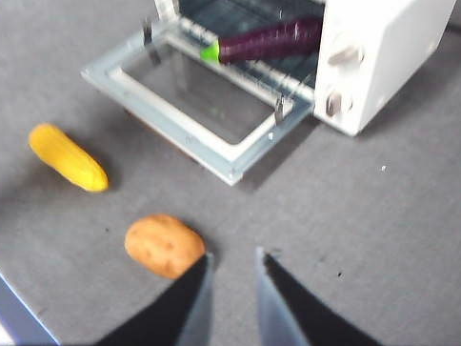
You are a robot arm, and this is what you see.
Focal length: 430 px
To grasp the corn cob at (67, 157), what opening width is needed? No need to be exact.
41 mm
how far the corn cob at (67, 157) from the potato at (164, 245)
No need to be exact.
186 mm
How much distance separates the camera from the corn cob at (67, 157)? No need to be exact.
534 mm
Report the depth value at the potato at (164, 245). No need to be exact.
448 mm
